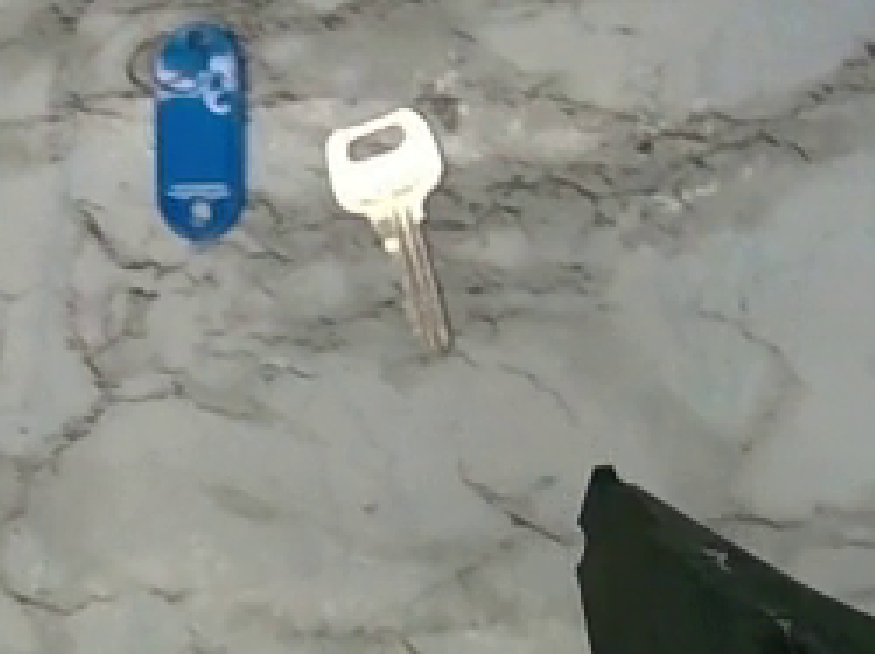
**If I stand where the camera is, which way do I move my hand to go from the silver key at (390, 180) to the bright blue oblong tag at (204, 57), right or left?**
left

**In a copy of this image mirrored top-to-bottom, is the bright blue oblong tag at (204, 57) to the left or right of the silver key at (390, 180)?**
left

